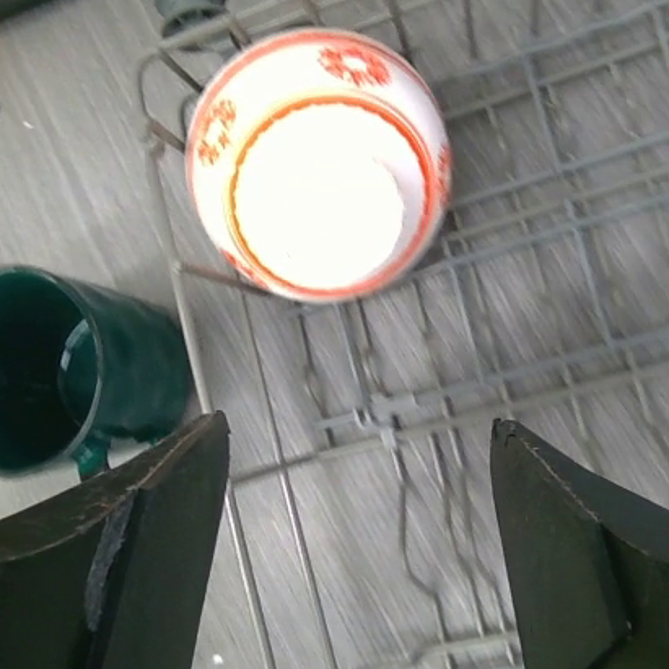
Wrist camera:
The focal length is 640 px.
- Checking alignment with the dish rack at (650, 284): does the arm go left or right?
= right
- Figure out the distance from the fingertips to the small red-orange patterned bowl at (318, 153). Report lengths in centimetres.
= 11.3
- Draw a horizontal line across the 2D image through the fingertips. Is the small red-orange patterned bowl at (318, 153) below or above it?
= above
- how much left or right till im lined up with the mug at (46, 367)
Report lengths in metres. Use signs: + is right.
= -0.167
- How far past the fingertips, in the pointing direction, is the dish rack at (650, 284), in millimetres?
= 128
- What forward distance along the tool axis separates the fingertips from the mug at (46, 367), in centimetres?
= 12.6
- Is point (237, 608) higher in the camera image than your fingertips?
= no
